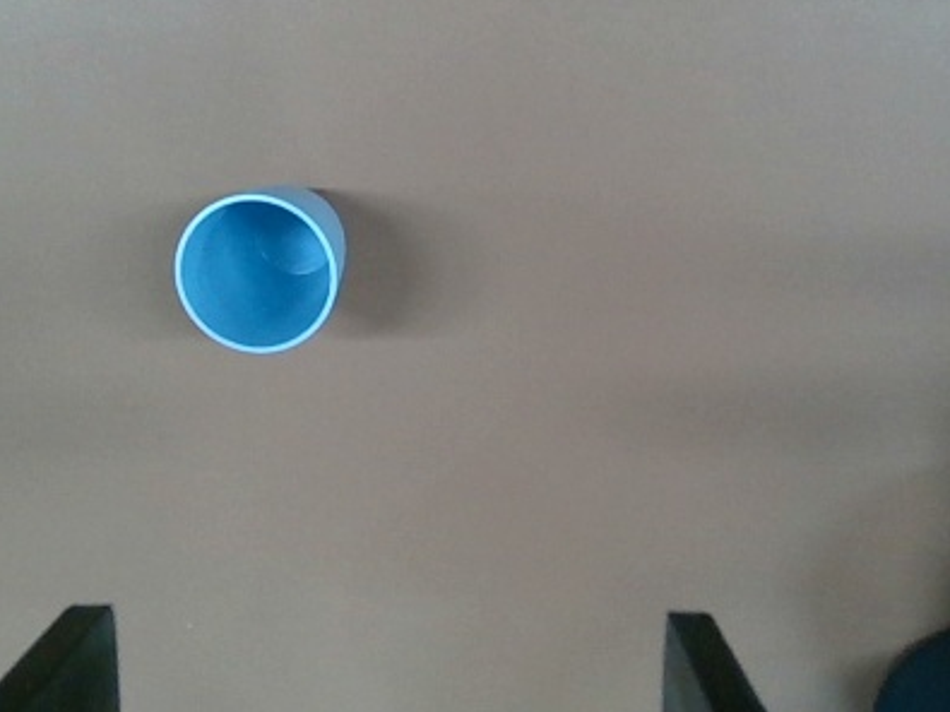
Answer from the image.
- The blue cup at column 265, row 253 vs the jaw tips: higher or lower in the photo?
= Higher
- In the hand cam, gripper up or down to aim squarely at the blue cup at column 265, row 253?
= up
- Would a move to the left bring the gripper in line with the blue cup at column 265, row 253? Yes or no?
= Yes
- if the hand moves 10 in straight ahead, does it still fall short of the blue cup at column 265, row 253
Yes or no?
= Yes
